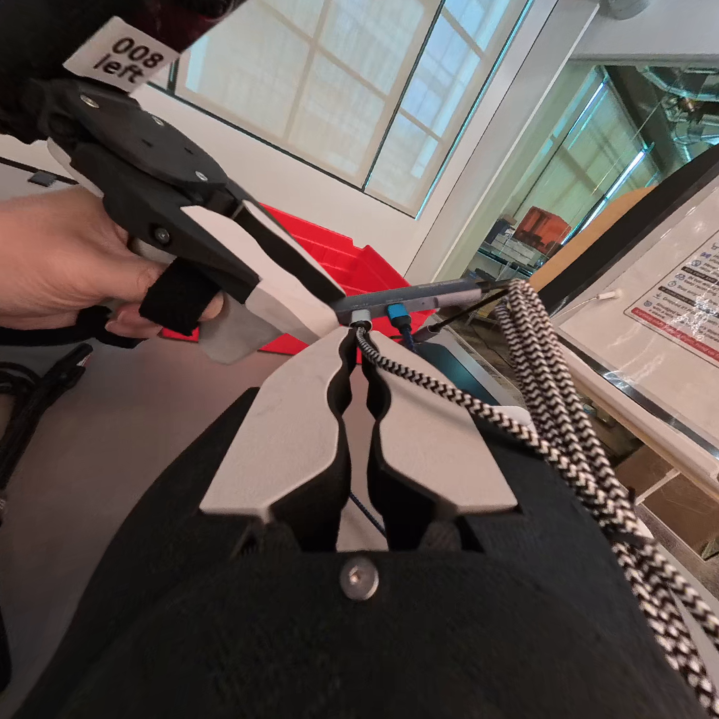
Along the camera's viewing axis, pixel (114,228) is 14.6 centimeters out.
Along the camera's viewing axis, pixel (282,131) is 244.1 centimeters out.
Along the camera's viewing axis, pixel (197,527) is 6.2 centimeters out.
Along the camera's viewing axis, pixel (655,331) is 31.8 centimeters out.
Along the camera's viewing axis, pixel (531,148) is 299.9 centimeters out.
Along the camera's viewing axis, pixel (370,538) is 23.4 centimeters out.
